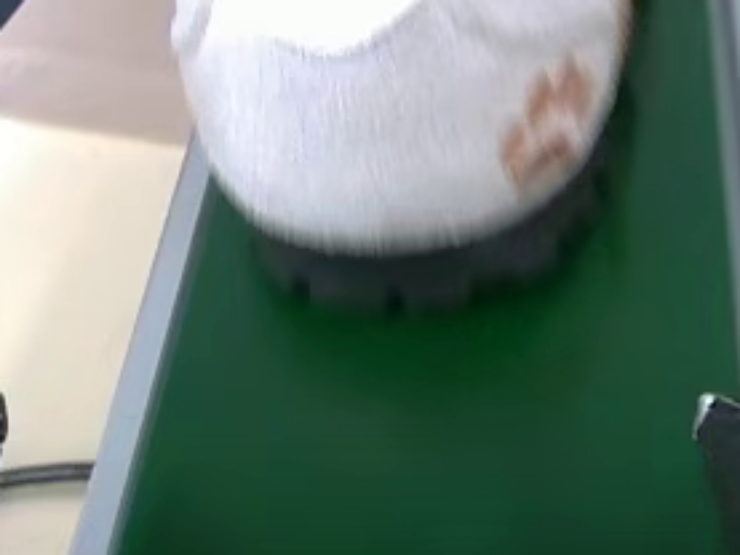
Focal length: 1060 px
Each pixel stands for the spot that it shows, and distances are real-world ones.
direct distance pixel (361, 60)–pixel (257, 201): 1 inch
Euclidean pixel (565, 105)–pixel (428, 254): 1 inch
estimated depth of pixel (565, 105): 6 inches
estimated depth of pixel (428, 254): 6 inches
